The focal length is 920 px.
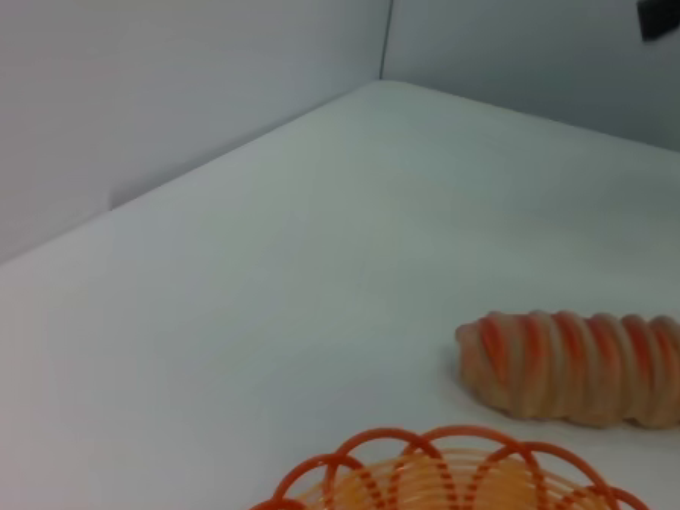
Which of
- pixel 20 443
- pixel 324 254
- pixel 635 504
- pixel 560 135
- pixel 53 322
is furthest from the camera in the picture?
pixel 560 135

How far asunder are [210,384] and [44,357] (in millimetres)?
74

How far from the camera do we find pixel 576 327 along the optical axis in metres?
0.41

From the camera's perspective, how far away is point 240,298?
0.48 meters

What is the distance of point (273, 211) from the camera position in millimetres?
569

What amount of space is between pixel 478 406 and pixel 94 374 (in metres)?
0.17

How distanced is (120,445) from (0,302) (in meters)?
0.12

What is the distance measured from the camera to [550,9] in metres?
0.75

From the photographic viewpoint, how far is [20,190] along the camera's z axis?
471 millimetres

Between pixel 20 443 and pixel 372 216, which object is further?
pixel 372 216

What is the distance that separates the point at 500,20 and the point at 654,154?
16.6 cm

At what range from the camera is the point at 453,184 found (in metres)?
0.64

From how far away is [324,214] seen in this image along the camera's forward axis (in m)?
0.57

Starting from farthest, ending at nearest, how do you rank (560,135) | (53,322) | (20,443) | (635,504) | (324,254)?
(560,135) → (324,254) → (53,322) → (20,443) → (635,504)

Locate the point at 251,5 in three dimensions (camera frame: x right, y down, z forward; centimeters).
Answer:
(-5.6, -15.8, 59.5)

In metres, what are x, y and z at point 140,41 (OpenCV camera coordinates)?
(-0.108, -0.115, 0.512)

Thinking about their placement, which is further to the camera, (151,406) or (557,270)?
(557,270)

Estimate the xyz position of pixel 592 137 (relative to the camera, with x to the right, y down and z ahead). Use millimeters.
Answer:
(205, -96, 751)

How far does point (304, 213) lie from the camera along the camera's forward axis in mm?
572

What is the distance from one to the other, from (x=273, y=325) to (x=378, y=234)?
4.94 inches

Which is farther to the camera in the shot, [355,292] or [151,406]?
[355,292]

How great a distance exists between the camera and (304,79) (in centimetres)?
69.4

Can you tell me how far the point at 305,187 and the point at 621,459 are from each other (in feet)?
0.95
